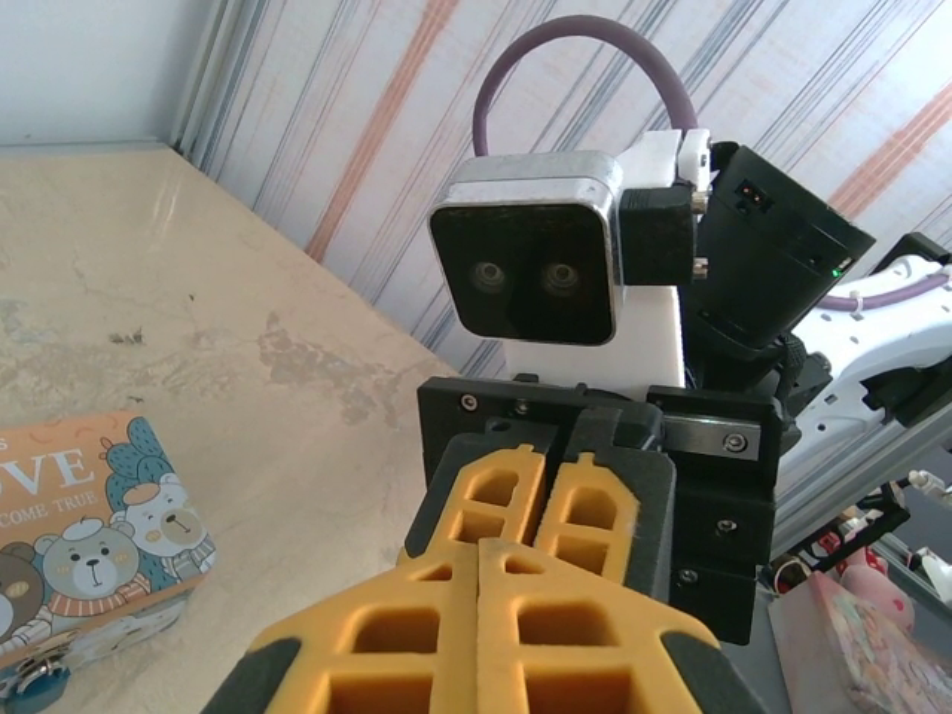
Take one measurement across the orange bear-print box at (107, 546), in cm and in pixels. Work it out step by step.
Physical span ~ 14.3 cm
Edges: (107, 414), (107, 653)
Apparent span = 653 - 414 = 239 px
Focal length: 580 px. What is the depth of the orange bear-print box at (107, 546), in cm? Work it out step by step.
Distance from the camera = focal length * physical span / apparent span = 580 * 14.3 / 239 = 34.7 cm
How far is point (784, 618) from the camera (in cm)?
73.2
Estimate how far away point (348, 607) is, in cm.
7.0
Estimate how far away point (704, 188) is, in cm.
12.8
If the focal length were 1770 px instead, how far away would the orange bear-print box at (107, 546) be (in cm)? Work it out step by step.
Distance from the camera = focal length * physical span / apparent span = 1770 * 14.3 / 239 = 105.9 cm
